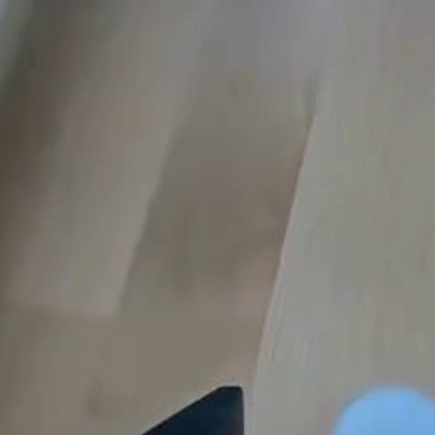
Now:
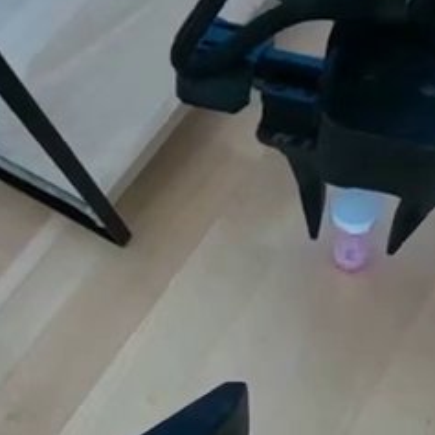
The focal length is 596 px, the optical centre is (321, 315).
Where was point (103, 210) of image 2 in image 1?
out of view
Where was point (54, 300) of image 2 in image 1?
out of view
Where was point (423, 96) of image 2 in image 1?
moved
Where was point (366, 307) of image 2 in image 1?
out of view
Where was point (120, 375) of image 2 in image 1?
out of view
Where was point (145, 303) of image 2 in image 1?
out of view
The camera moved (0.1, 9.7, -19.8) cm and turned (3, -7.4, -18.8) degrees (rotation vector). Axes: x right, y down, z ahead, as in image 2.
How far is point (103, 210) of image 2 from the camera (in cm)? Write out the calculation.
Same point in image 1: out of view, so can't triangulate
Depth ≈ 33.3 cm
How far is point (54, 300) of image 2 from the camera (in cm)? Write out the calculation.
Same point in image 1: out of view, so can't triangulate
Depth ≈ 36.1 cm
